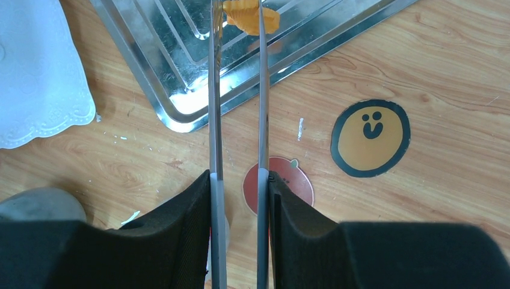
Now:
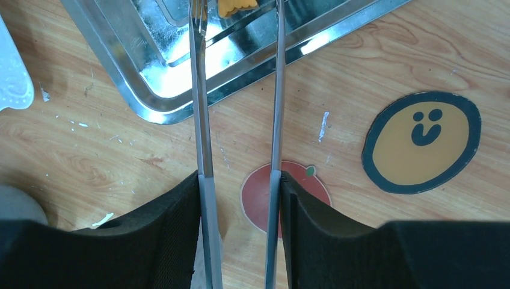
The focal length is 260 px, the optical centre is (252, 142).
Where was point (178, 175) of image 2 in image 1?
[194, 174]
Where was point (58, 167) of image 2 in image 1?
[99, 173]
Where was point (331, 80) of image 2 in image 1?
[302, 96]
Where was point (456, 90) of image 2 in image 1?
[387, 98]
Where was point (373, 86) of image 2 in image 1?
[331, 98]
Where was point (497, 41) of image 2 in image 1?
[405, 65]
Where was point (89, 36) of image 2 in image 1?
[136, 73]
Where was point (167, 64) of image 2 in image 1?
[189, 90]
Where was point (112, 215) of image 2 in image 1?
[138, 213]
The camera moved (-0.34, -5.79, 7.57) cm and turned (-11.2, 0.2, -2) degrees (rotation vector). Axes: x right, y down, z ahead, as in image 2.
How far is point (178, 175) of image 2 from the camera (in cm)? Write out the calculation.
Same point in image 1: (194, 174)
Lens distortion: small
Corrected for the turn = (194, 174) rotated by (11.2, -0.2, 2) degrees = (193, 121)
Disparity in y = 121 − 175 = -54 px
Pixels from centre = 121 − 142 = -21 px
Depth = (focal length × move down − pixels from centre × move ahead) ÷ disparity = (260 × (-5.79) − (-21) × 7.57) ÷ (-54) = (-1505.4 − (-158.97)) ÷ (-54) = -1346.43 ÷ (-54) = 24.9 cm
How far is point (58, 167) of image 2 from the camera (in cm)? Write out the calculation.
Same point in image 1: (99, 173)
Lens distortion: small
Corrected for the turn = (99, 173) rotated by (11.2, -0.2, 2) degrees = (98, 117)
Disparity in y = 117 − 167 = -50 px
Pixels from centre = 117 − 142 = -25 px
Depth = (focal length × move down − pixels from centre × move ahead) ÷ disparity = (260 × (-5.79) − (-25) × 7.57) ÷ (-50) = (-1505.4 − (-189.25)) ÷ (-50) = -1316.15 ÷ (-50) = 26.3 cm
